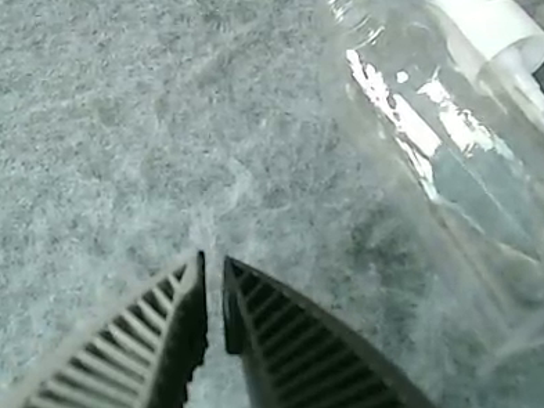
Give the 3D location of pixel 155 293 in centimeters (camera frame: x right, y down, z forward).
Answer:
(-2.2, 1.7, 11.6)

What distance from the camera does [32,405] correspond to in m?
0.088

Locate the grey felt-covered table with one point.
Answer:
(29, 46)

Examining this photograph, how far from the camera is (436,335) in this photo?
160 millimetres

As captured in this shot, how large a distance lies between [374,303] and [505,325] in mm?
33

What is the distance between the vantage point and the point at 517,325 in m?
0.155

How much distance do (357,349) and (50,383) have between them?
0.047 m

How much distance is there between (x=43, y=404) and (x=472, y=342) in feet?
0.349

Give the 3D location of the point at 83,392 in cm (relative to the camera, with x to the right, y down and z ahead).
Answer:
(-2.7, 2.7, 9.0)

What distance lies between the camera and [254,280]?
0.125 metres

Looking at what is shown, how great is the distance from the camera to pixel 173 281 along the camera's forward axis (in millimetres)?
122

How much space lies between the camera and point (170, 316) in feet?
0.356

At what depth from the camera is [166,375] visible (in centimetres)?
9.7

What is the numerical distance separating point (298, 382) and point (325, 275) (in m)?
0.083

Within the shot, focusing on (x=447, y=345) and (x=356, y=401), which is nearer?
(x=356, y=401)

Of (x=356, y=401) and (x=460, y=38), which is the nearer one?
(x=356, y=401)

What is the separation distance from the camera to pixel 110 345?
0.331 feet

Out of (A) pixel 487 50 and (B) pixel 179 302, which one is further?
(A) pixel 487 50
